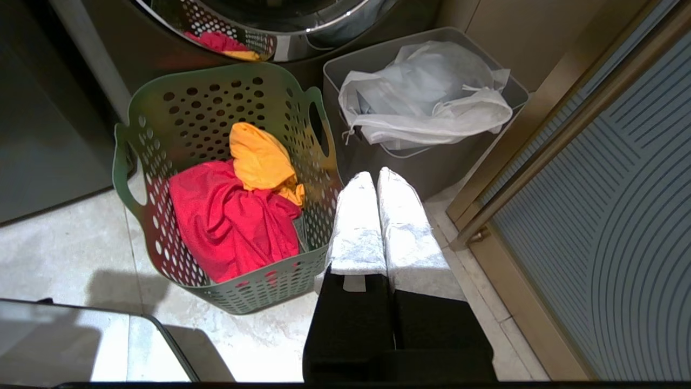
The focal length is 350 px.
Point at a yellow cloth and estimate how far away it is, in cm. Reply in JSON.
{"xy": [265, 172], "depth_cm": 68.5}
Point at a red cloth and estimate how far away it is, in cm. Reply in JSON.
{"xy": [238, 234], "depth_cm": 62.9}
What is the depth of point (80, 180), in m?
0.71
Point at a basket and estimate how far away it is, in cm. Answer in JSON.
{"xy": [188, 106], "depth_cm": 63.2}
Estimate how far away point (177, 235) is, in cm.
59.2
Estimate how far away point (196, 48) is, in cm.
56.7
